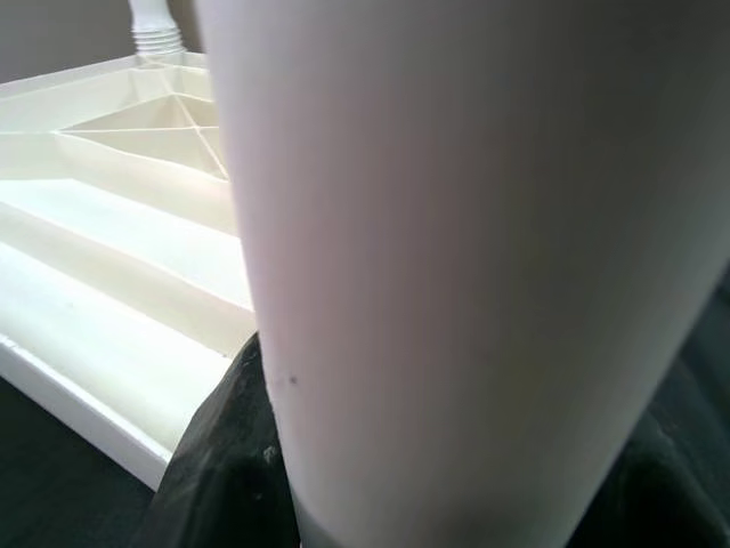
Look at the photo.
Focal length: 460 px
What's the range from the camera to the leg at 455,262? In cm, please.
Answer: 4.6
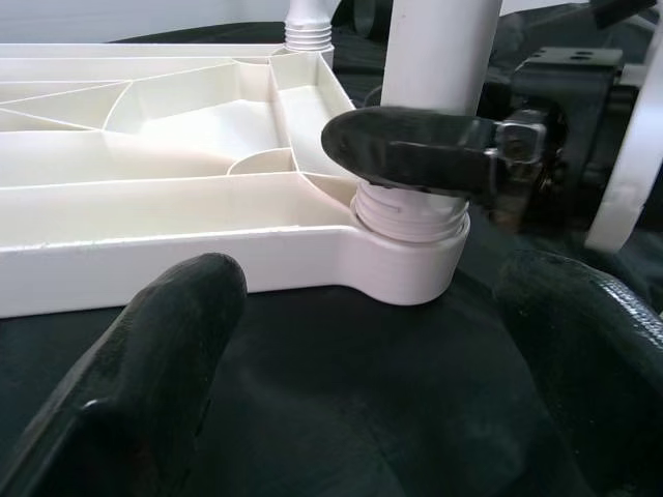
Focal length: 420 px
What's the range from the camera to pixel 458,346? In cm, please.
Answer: 15.9
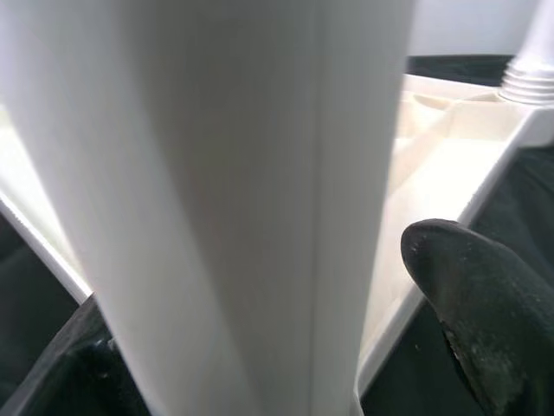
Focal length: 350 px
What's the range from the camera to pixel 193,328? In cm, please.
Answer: 6.5
